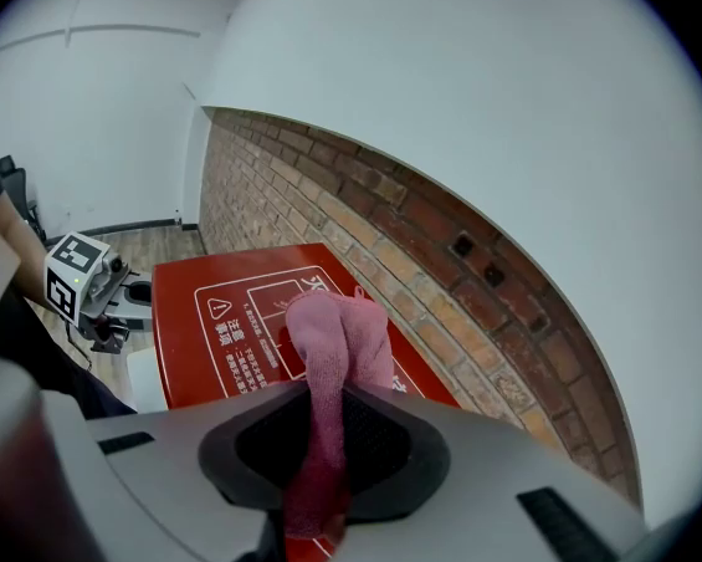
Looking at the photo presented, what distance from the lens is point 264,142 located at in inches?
27.28

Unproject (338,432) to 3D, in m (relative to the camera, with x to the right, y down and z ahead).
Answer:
(-0.005, 0.086, 0.089)

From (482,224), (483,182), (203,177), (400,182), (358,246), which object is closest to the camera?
(483,182)

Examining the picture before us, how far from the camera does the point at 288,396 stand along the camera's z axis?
0.08 m

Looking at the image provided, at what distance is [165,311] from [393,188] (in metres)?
0.44

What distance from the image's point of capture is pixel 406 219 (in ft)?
1.28

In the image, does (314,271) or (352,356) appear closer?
(352,356)

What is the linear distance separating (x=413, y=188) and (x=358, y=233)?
0.553 ft

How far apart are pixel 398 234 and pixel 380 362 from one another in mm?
342

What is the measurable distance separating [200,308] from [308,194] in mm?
542

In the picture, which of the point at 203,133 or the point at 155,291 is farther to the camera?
the point at 203,133

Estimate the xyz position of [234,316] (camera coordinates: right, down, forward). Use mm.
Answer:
(-84, 25, 118)

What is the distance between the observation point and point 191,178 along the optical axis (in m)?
1.53

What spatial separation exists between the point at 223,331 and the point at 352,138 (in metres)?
0.34

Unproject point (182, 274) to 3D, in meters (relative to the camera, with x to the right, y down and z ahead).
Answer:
(-0.138, -0.007, 0.119)

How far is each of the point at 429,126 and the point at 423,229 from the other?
0.20m

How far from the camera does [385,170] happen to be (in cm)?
39.7

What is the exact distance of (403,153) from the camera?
0.23 meters

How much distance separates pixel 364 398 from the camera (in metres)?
0.08

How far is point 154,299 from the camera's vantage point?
0.309 feet

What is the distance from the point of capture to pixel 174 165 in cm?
135.2

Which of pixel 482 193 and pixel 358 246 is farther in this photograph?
pixel 358 246

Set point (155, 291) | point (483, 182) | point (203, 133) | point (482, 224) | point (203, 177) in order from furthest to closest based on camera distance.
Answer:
1. point (203, 177)
2. point (203, 133)
3. point (482, 224)
4. point (483, 182)
5. point (155, 291)
